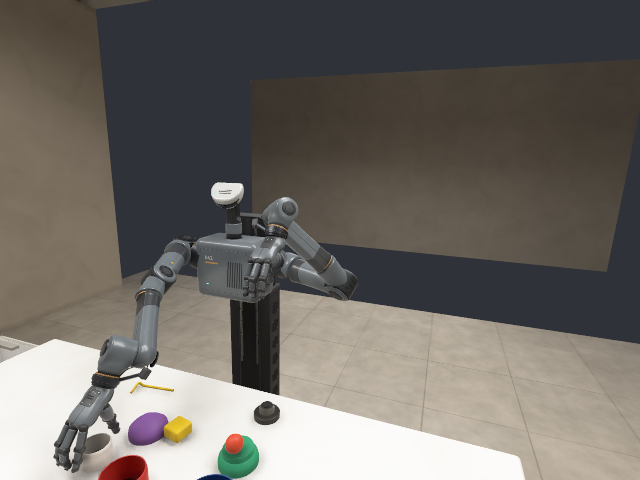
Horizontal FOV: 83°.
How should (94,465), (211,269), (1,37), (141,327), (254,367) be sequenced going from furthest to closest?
(1,37)
(254,367)
(211,269)
(141,327)
(94,465)

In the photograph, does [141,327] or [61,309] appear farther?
[61,309]

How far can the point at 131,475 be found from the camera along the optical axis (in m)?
0.830

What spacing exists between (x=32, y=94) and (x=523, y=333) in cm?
498.3

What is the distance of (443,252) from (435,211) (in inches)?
28.65

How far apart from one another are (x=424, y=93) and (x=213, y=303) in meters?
4.613

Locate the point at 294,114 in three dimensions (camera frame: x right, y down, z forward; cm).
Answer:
(-47.0, -231.2, 660.4)

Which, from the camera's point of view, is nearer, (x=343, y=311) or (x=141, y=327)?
(x=141, y=327)

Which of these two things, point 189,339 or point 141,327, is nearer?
point 141,327

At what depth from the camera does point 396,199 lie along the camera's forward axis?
20.655 ft

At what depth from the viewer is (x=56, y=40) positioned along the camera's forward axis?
334.4cm

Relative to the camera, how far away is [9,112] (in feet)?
9.984

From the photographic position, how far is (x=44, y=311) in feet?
11.390

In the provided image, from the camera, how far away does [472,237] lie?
6.006m

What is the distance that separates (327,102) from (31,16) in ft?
13.811

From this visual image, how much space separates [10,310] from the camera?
10.471ft

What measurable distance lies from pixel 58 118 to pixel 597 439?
4904 millimetres

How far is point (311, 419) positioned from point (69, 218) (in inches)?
144.49

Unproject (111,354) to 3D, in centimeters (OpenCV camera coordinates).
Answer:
(-51.6, 28.4, 88.8)

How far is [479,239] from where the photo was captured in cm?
597.6

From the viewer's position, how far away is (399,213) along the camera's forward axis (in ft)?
20.753

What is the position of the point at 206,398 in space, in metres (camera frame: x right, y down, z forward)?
(-0.354, 0.494, 1.118)

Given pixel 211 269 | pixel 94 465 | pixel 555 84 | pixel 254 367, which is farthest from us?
pixel 555 84
